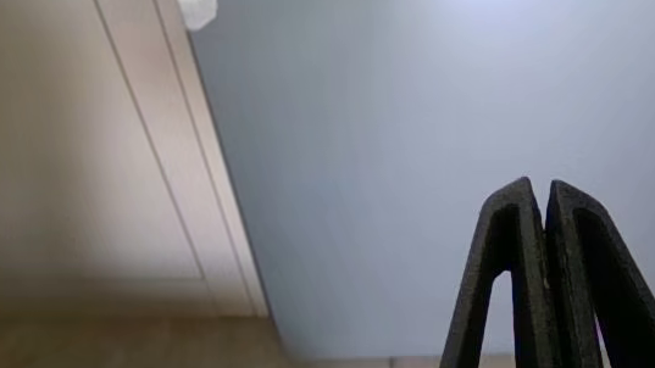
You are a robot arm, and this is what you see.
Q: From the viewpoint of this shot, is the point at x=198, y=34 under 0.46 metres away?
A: no
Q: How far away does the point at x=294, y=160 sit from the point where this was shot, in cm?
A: around 79 centimetres
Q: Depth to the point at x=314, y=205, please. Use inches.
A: around 33 inches
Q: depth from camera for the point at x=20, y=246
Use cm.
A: around 108 centimetres
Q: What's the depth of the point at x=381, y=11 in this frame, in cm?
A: around 64 centimetres
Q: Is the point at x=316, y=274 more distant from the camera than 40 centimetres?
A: yes
